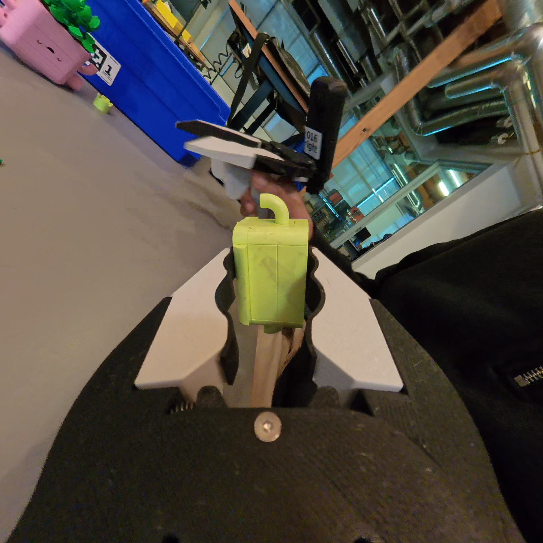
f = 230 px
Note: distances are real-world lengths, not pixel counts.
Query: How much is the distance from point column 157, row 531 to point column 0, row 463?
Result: 85 mm
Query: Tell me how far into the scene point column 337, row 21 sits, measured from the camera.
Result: 3878 mm
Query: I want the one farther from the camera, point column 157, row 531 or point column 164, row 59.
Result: point column 164, row 59
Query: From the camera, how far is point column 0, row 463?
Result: 76 mm
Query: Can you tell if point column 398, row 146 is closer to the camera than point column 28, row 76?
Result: no
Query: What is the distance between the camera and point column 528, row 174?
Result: 2287 mm
